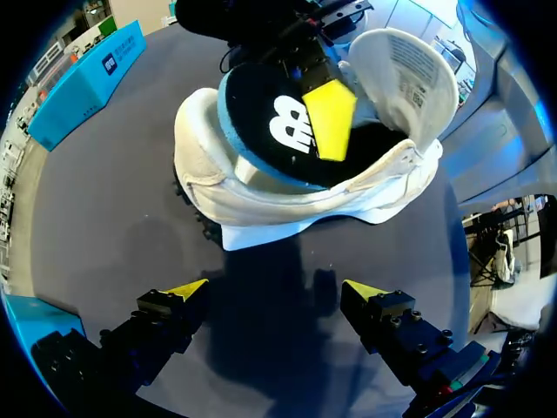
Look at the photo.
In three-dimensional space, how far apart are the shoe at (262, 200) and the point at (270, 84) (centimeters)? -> 5.7
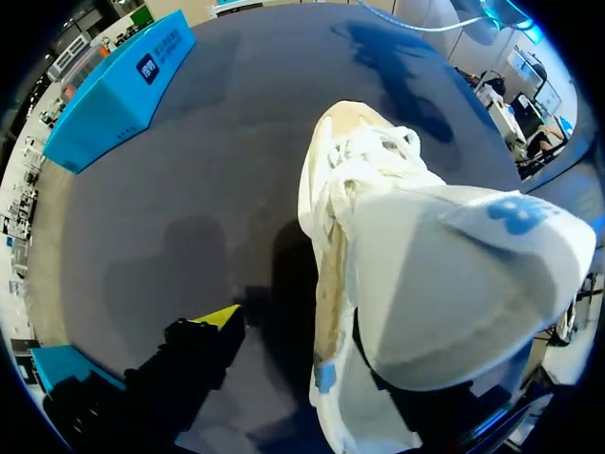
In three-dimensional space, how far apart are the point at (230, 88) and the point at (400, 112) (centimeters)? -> 24.4
